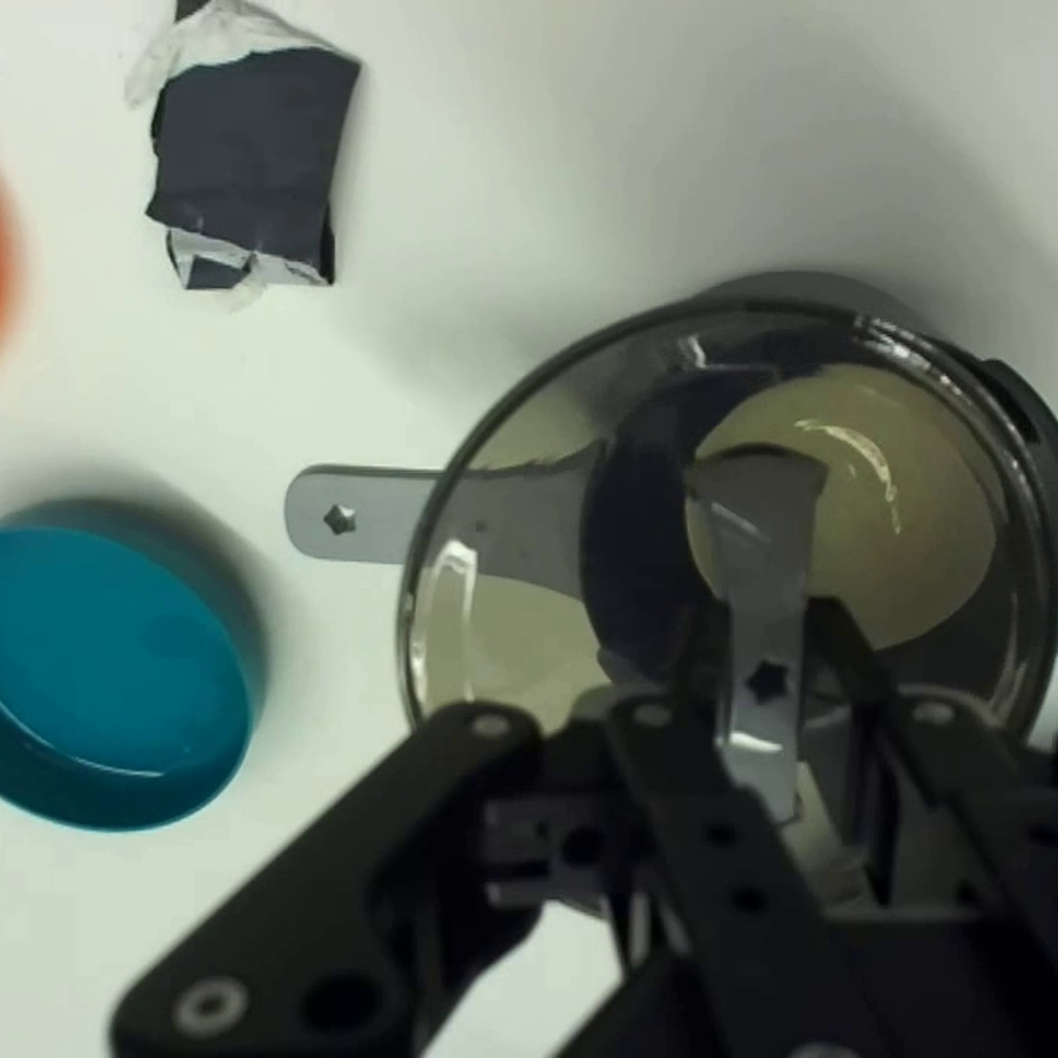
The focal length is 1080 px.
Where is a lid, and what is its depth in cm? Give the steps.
Position in the image: (563, 575)
Edges: (423, 515), (1039, 513)
Apparent size = √((1039 - 423)² + (515 - 513)²) = 616 px
True size ≈ 10.6 cm
Distance = focal length · true size / apparent size = 1080 · 10.6 / 616 = 18.6 cm
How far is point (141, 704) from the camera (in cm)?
37.5
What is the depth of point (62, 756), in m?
0.38
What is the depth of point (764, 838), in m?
0.10
